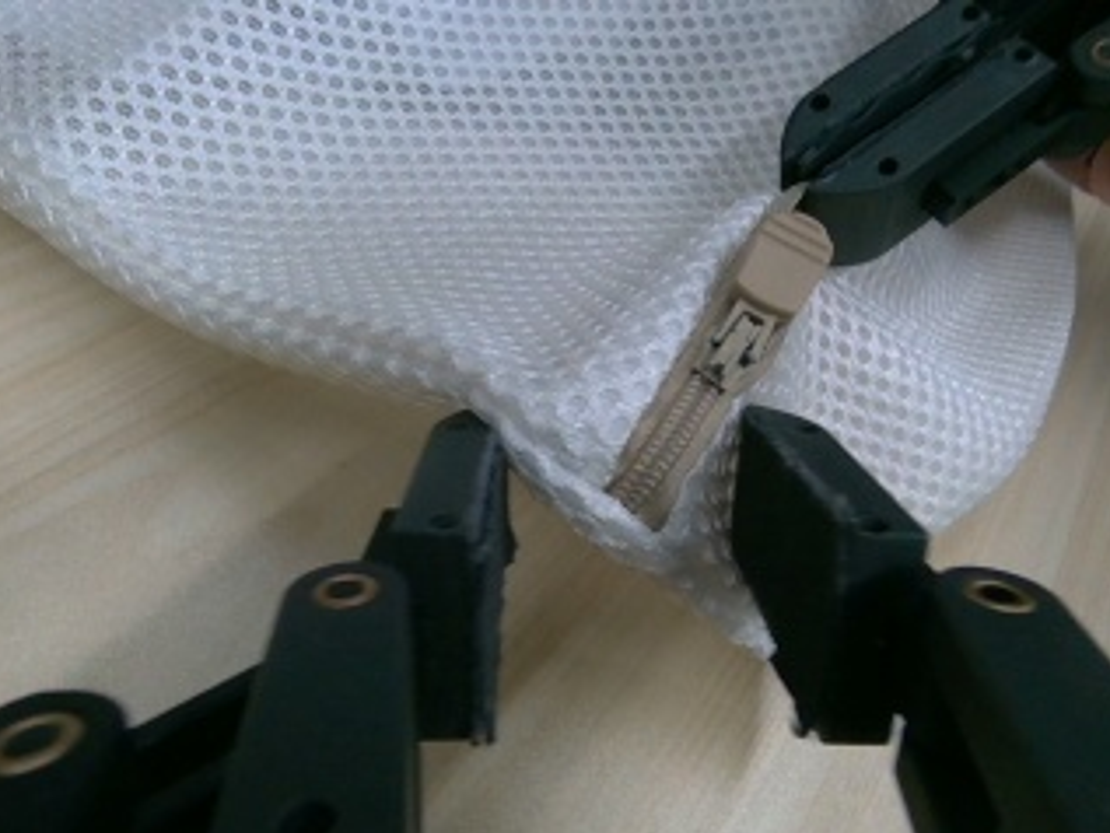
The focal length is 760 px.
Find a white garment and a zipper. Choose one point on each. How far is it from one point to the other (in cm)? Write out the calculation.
White garment: at (425, 194), depth: about 16.3 cm
Zipper: at (782, 264), depth: about 9.9 cm
Difference across the image: about 6.4 cm
Depth difference = 16.3 - 9.9 = 6.4 cm
Distance = sqrt(difference across the image^2 + depth difference^2) = sqrt(6.4^2 + 6.4^2) = 9.1 cm
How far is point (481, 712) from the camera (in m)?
0.079
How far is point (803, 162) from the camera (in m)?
0.116
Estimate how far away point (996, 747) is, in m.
0.054
